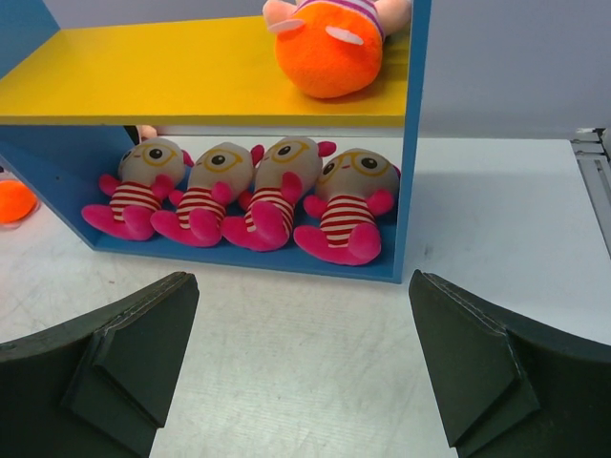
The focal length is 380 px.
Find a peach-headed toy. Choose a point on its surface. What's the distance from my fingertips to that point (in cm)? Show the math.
Where the fingertips would meet: at (296, 275), depth ≈ 14.9 cm
Peach-headed toy: at (221, 176), depth ≈ 56.0 cm
Forward = object depth - fingertip depth = 56.0 - 14.9 = 41.1 cm
Right of the fingertips ≈ -11.9 cm
Down from the fingertips ≈ -9.6 cm
Distance = sqrt(forward^2 + right^2 + down^2) = sqrt(41.1^2 + (-11.9)^2 + (-9.6)^2) = 43.9 cm
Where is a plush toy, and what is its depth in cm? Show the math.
Position in the image: (291, 164)
Edge pixels: (247, 247), (304, 137)
Size in pixels = sqrt((304 - 247)^2 + (247 - 137)^2) = 124 px
True size ≈ 18.4 cm
Distance = focal length * true size / size in pixels = 380 * 18.4 / 124 = 56.4 cm
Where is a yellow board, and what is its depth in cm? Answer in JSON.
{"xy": [208, 72], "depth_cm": 39.0}
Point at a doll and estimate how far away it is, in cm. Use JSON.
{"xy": [329, 40], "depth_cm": 27.6}
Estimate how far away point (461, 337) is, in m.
0.102
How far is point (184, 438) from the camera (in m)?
0.433
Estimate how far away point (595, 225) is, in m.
0.522
